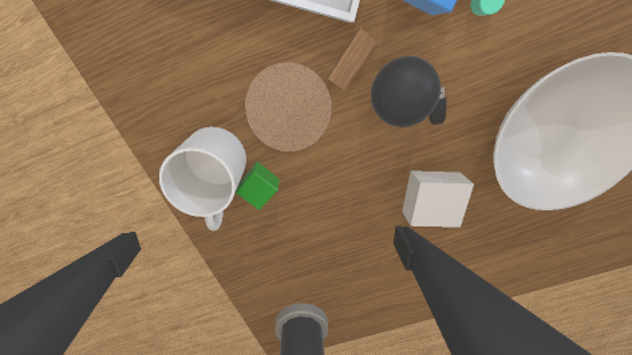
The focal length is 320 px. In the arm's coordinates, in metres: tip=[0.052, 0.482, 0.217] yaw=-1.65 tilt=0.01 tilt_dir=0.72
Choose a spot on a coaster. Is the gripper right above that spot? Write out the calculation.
Coaster: at (288, 106)
Spot straight below the gripper: (288, 98)
Offset right in the image ≈ 0.000 m
Offset up in the image ≈ -0.009 m
Image right, in the arm's axes = (cos(yaw), sin(yaw)) = (cos(-1.65), sin(-1.65)) = (-0.079, -0.997)
Image up, in the arm's axes = (-sin(yaw), cos(yaw)) = (0.997, -0.079)
Move = offset right × image right + offset up × image up = 0.000 × (-0.079, -0.997) + (-0.009) × (0.997, -0.079) = (-0.009, 0.001) m
Goal = tip + move = (0.052, 0.482) + (-0.009, 0.001) = (0.043, 0.483) m
Distance to move = √((-0.009)² + 0.001²) = 0.009 m
Lined up (within 0.02 m)? 0.009 < 0.02, so yes
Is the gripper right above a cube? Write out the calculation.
Cube: at (257, 185)
Spot straight below the gripper: (288, 98)
Offset right in the image ≈ -0.040 m
Offset up in the image ≈ -0.095 m
Image right, in the arm's axes = (cos(yaw), sin(yaw)) = (cos(-1.65), sin(-1.65)) = (-0.079, -0.997)
Image up, in the arm's axes = (-sin(yaw), cos(yaw)) = (0.997, -0.079)
Move = offset right × image right + offset up × image up = -0.040 × (-0.079, -0.997) + (-0.095) × (0.997, -0.079) = (-0.092, 0.047) m
Goal = tip + move = (0.052, 0.482) + (-0.092, 0.047) = (-0.040, 0.529) m
Distance to move = √((-0.092)² + 0.047²) = 0.103 m
Lined up (within 0.02 m)? 0.103 ≥ 0.02, so no
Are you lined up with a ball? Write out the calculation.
Ball: at (406, 91)
Spot straight below the gripper: (288, 98)
Offset right in the image ≈ 0.117 m
Offset up in the image ≈ 0.015 m
Image right, in the arm's axes = (cos(yaw), sin(yaw)) = (cos(-1.65), sin(-1.65)) = (-0.079, -0.997)
Image up, in the arm's axes = (-sin(yaw), cos(yaw)) = (0.997, -0.079)
Move = offset right × image right + offset up × image up = 0.117 × (-0.079, -0.997) + 0.015 × (0.997, -0.079) = (0.006, -0.118) m
Goal = tip + move = (0.052, 0.482) + (0.006, -0.118) = (0.058, 0.364) m
Distance to move = √(0.006² + (-0.118)²) = 0.118 m
Lined up (within 0.02 m)? 0.118 ≥ 0.02, so no
